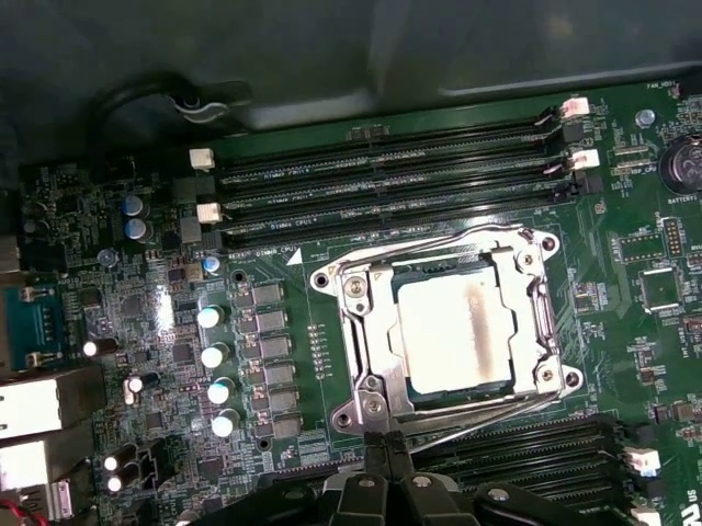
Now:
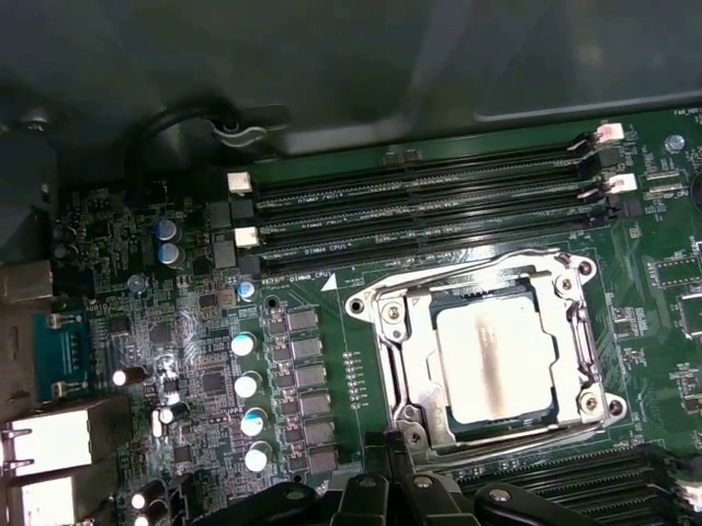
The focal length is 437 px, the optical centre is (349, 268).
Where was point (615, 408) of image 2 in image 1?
[572, 379]
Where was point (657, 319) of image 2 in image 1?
[618, 294]
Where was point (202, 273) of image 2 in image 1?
[170, 248]
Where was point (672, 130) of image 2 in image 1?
[643, 105]
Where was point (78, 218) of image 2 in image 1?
[47, 194]
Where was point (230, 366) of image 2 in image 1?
[199, 338]
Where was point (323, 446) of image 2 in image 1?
[287, 414]
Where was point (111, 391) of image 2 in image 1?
[84, 361]
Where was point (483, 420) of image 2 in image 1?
[441, 390]
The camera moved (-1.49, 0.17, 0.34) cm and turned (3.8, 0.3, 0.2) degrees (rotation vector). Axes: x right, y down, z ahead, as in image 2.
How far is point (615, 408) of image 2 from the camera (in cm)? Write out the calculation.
In image 1: (572, 379)
Lens distortion: small
Corrected for the turn = (572, 379) rotated by (-3.8, -0.3, -0.2) degrees = (574, 409)
Disparity in x = 574 − 615 = -41 px
Pixels from centre = 574 − 349 = 225 px
Depth = (focal length × move right − pixels from centre × move ahead) ÷ disparity = (437 × (-1.49) − 225 × 0.34) ÷ (-41) = (-651.13 − 76.5) ÷ (-41) = -727.63 ÷ (-41) = 17.7 cm
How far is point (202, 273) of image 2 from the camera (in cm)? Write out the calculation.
In image 1: (170, 248)
Lens distortion: small
Corrected for the turn = (170, 248) rotated by (-3.8, -0.3, -0.2) degrees = (167, 278)
Disparity in x = 167 − 202 = -35 px
Pixels from centre = 167 − 349 = -182 px
Depth = (focal length × move right − pixels from centre × move ahead) ÷ disparity = (437 × (-1.49) − (-182) × 0.34) ÷ (-35) = (-651.13 − (-61.88)) ÷ (-35) = -589.25 ÷ (-35) = 16.8 cm
